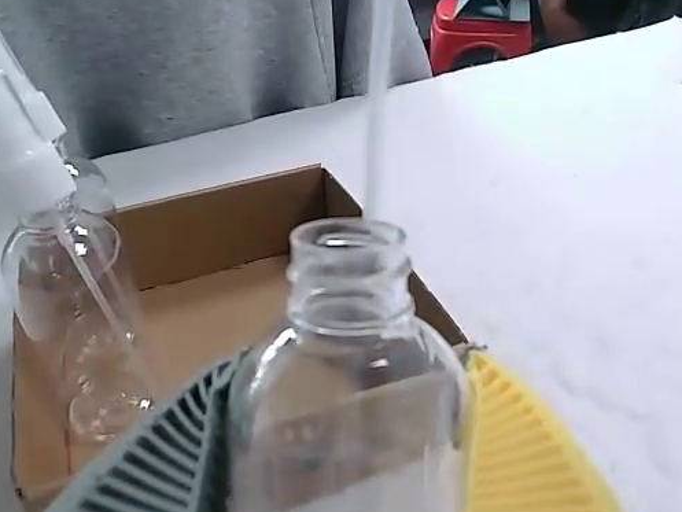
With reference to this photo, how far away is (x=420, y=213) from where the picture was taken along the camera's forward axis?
0.382 meters

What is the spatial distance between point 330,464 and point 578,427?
0.187 metres

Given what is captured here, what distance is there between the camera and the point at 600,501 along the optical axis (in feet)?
0.283

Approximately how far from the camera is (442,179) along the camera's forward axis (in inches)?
16.29

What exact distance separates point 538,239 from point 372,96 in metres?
0.215

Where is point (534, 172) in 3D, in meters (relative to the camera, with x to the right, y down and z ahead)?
(0.129, -0.056, 0.419)

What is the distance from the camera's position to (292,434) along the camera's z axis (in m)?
0.100

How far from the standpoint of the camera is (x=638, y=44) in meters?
0.605

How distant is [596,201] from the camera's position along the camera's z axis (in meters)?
0.389

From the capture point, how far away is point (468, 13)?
1413 mm

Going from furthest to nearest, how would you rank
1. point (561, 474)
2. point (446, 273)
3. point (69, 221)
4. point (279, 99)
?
point (279, 99)
point (446, 273)
point (69, 221)
point (561, 474)

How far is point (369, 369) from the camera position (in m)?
0.101

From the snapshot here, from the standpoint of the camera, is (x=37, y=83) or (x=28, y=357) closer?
(x=28, y=357)

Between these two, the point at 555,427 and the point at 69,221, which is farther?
the point at 69,221

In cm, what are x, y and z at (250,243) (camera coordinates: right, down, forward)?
(-5.0, -0.7, 33.7)

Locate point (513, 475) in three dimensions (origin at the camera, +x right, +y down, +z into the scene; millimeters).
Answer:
(25, 32, 92)

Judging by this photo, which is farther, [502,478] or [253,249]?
[253,249]

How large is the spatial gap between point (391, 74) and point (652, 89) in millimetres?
215

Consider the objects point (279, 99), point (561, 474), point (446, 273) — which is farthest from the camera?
point (279, 99)

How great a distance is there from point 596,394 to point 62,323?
0.714 ft

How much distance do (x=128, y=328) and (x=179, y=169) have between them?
0.215 metres

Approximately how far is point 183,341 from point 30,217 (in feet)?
0.385

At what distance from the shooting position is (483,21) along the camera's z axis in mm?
1389
